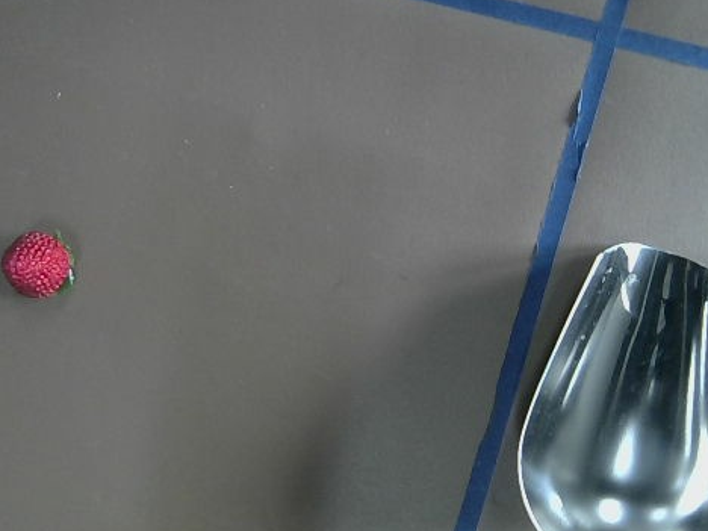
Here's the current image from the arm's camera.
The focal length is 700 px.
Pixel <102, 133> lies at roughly 352 millimetres from the camera.
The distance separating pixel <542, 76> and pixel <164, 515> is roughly 287 millimetres.
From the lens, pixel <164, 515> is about 353 millimetres away.
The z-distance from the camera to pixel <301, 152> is 346 millimetres.
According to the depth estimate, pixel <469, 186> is 341 millimetres from the camera.
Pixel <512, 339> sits 342 millimetres from the camera.
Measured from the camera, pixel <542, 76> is 338 millimetres away.
